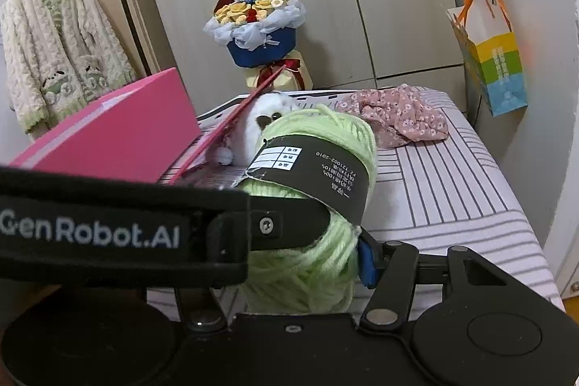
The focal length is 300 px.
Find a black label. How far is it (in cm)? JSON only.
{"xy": [308, 165], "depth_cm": 12.4}
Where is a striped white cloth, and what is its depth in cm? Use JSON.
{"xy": [440, 196], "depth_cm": 20.7}
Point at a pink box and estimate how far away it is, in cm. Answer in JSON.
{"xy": [130, 134], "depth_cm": 30.9}
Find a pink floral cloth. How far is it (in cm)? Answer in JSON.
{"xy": [397, 116], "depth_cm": 26.9}
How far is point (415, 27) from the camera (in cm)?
88.7
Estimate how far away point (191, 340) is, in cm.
4.9
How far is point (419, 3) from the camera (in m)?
0.840
